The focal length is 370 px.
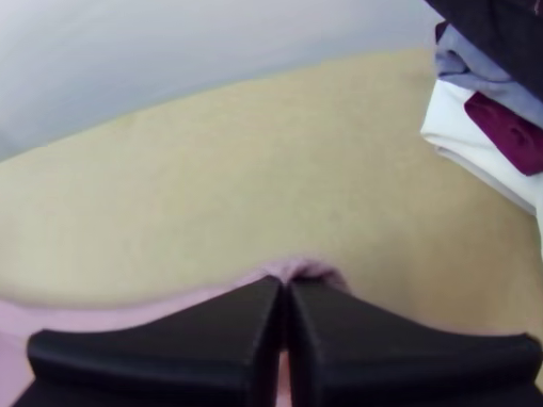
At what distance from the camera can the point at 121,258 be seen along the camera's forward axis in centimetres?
27.9

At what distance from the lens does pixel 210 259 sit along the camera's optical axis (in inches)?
9.67

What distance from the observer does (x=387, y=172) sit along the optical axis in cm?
22.5

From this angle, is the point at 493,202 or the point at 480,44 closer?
the point at 480,44

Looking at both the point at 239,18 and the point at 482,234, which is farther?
the point at 239,18

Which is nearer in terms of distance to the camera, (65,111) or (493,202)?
(493,202)

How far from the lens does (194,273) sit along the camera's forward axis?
0.807 ft

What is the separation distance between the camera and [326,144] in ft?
0.833

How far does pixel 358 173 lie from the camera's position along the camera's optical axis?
9.17 inches

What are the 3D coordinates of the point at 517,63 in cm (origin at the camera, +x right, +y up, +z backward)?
(9.8, 5.5, -11.4)

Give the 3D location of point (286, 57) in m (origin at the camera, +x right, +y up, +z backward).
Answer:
(0.016, 0.168, -0.397)

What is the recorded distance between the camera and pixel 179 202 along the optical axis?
0.925ft

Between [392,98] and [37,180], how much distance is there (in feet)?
1.377

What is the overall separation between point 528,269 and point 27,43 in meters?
0.574

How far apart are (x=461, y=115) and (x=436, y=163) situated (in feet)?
0.147

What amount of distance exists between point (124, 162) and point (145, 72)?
159 mm

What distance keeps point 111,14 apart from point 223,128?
21.3 cm

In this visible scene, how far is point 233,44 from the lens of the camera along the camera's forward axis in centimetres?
38.6

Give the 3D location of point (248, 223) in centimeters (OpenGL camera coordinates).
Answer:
(-1.6, -1.3, -24.8)

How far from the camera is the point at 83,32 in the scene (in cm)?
37.0

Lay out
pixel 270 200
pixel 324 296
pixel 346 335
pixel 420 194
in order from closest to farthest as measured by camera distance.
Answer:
pixel 346 335 < pixel 324 296 < pixel 420 194 < pixel 270 200

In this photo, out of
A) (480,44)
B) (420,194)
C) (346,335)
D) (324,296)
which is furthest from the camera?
(420,194)

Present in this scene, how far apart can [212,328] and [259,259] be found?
0.574 ft
